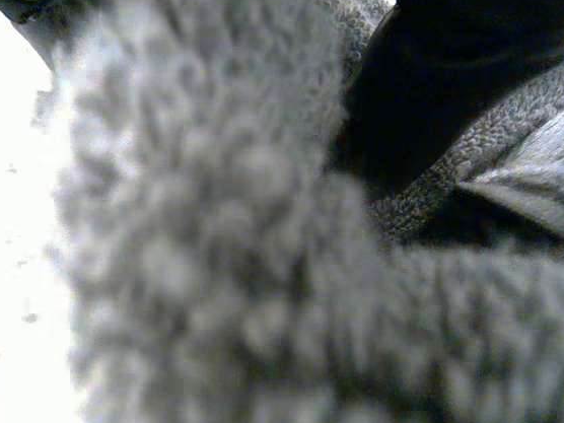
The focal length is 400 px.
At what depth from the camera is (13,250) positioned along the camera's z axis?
51.1 cm

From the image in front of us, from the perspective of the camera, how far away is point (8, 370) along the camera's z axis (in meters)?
0.46

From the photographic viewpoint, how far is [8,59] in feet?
1.53

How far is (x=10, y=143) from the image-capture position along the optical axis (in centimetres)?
48.5

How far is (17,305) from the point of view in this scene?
0.53 meters

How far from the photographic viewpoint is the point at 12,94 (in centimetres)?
47.6
